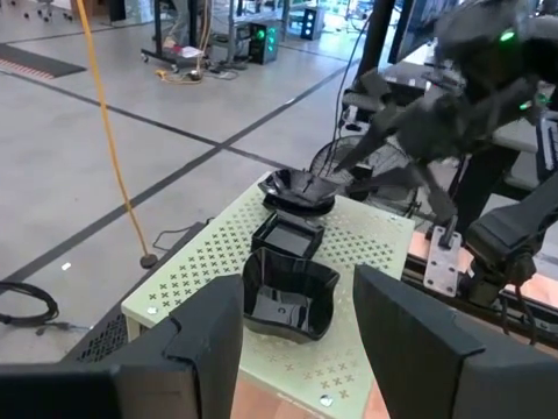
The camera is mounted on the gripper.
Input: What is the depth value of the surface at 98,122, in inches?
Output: The surface at 98,122 sits about 115.7 in away.
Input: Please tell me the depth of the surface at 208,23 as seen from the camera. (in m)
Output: The surface at 208,23 sits about 4.297 m away.
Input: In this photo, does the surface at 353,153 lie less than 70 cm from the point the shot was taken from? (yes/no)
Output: yes
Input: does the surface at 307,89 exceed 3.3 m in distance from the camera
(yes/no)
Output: yes
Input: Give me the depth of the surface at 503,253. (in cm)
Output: Estimated at 53.5 cm.
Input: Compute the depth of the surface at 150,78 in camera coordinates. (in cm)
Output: Roughly 393.3 cm from the viewpoint.
